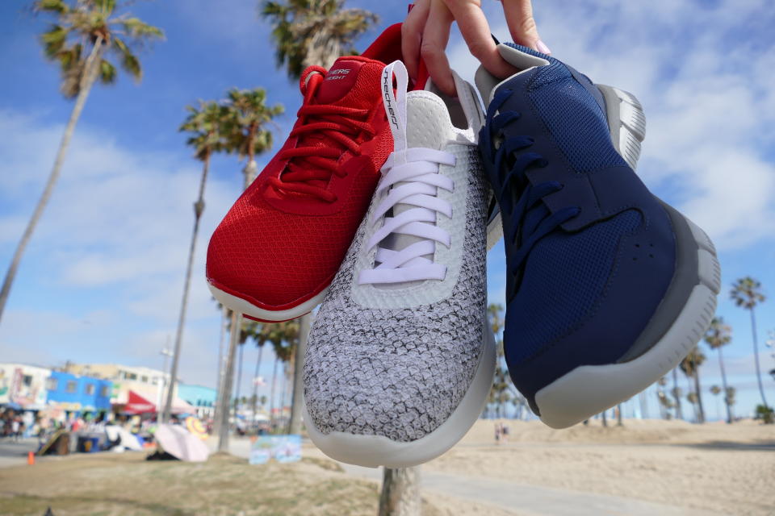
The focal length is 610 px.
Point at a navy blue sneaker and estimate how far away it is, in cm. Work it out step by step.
Location: (586, 243)
Edges: (538, 53), (625, 398)
Size in pixels = sqrt((625 - 538)^2 + (398 - 53)^2) = 356 px
True size ≈ 19.0 cm
Distance = focal length * true size / size in pixels = 610 * 19.0 / 356 = 32.6 cm
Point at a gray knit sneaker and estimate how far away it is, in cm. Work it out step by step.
Location: (408, 297)
Edges: (379, 464), (456, 77)
Size in pixels = sqrt((456 - 379)^2 + (464 - 77)^2) = 395 px
True size ≈ 23.3 cm
Distance = focal length * true size / size in pixels = 610 * 23.3 / 395 = 36.0 cm
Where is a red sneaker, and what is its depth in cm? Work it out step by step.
Location: (308, 193)
Edges: (245, 314), (393, 26)
Size in pixels = sqrt((393 - 245)^2 + (314 - 26)^2) = 324 px
True size ≈ 22.9 cm
Distance = focal length * true size / size in pixels = 610 * 22.9 / 324 = 43.1 cm
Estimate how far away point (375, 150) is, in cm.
45.2
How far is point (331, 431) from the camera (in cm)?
31.6
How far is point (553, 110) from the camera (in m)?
0.38
